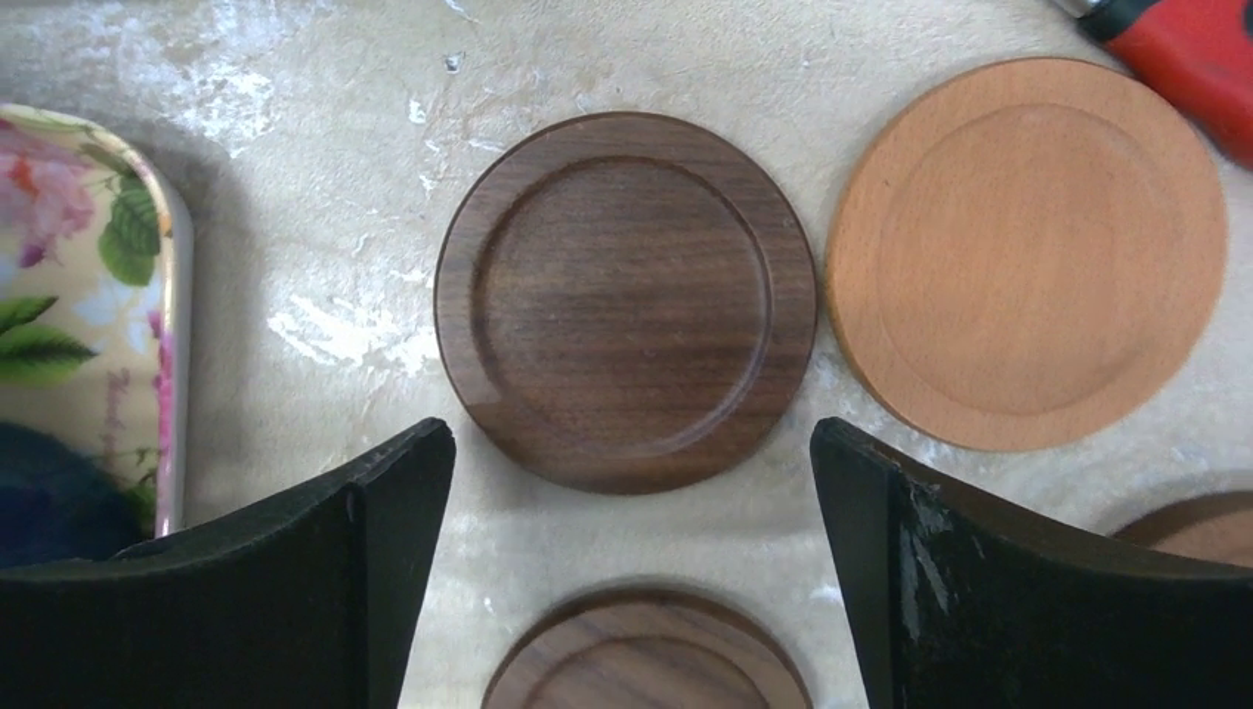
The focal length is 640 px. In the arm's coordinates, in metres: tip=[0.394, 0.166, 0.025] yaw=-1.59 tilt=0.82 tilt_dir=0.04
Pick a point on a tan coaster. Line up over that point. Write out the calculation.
Tan coaster: pixel (1029, 242)
Going straight down, the gripper lands at: (632, 427)
Gap right in the image: about 0.090 m
Gap up in the image: about 0.043 m
Image right, in the arm's axes = (cos(yaw), sin(yaw)) = (cos(-1.59), sin(-1.59)) = (-0.019, -1.000)
Image up, in the arm's axes = (-sin(yaw), cos(yaw)) = (1.000, -0.019)
Move = gap right * image right + gap up * image up = 0.090 * (-0.019, -1.000) + 0.043 * (1.000, -0.019) = (0.041, -0.091) m
Target = tip + move = (0.394, 0.166) + (0.041, -0.091) = (0.435, 0.075) m
Length of the move = sqrt(0.041^2 + (-0.091)^2) = 0.100 m
Lined up to begin with (within 0.02 m)? 0.100 >= 0.02, so no
